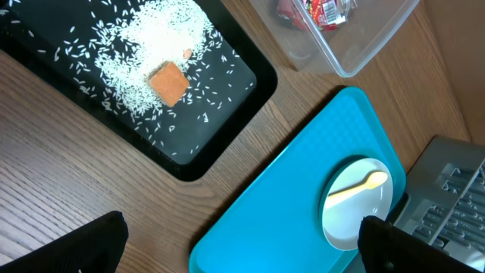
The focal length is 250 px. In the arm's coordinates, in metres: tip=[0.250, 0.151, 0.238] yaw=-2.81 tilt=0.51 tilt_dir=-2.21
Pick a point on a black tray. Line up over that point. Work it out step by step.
Black tray: pixel (255, 80)
Where the gripper would land: (162, 131)
Gap right in the image ≈ 0.130 m
Gap up in the image ≈ 0.066 m
Image right, in the arm's axes = (cos(yaw), sin(yaw)) = (cos(-2.81), sin(-2.81)) = (-0.946, -0.326)
Image up, in the arm's axes = (-sin(yaw), cos(yaw)) = (0.326, -0.946)
Move = gap right × image right + gap up × image up = 0.130 × (-0.946, -0.326) + 0.066 × (0.326, -0.946) = (-0.101, -0.105) m
New position = tip + move = (0.250, 0.151) + (-0.101, -0.105) = (0.149, 0.046) m
Distance to move = √((-0.101)² + (-0.105)²) = 0.146 m
Lined up already (within 0.02 m)? 0.146 ≥ 0.02, so no
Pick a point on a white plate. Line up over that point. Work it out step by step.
White plate: pixel (342, 216)
Where the gripper would land: (162, 131)
Gap right in the image ≈ 0.326 m
Gap up in the image ≈ -0.185 m
Image right, in the arm's axes = (cos(yaw), sin(yaw)) = (cos(-2.81), sin(-2.81)) = (-0.946, -0.326)
Image up, in the arm's axes = (-sin(yaw), cos(yaw)) = (0.326, -0.946)
Move = gap right × image right + gap up × image up = 0.326 × (-0.946, -0.326) + (-0.185) × (0.326, -0.946) = (-0.369, 0.069) m
New position = tip + move = (0.250, 0.151) + (-0.369, 0.069) = (-0.119, 0.220) m
Distance to move = √((-0.369)² + 0.069²) = 0.375 m
Lined up already (within 0.02 m)? 0.375 ≥ 0.02, so no
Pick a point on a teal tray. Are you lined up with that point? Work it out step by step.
Teal tray: pixel (265, 238)
Where the gripper would land: (162, 131)
Gap right in the image ≈ 0.158 m
Gap up in the image ≈ -0.192 m
Image right, in the arm's axes = (cos(yaw), sin(yaw)) = (cos(-2.81), sin(-2.81)) = (-0.946, -0.326)
Image up, in the arm's axes = (-sin(yaw), cos(yaw)) = (0.326, -0.946)
Move = gap right × image right + gap up × image up = 0.158 × (-0.946, -0.326) + (-0.192) × (0.326, -0.946) = (-0.212, 0.130) m
New position = tip + move = (0.250, 0.151) + (-0.212, 0.130) = (0.038, 0.281) m
Distance to move = √((-0.212)² + 0.130²) = 0.249 m
Lined up (within 0.02 m)? 0.249 ≥ 0.02, so no
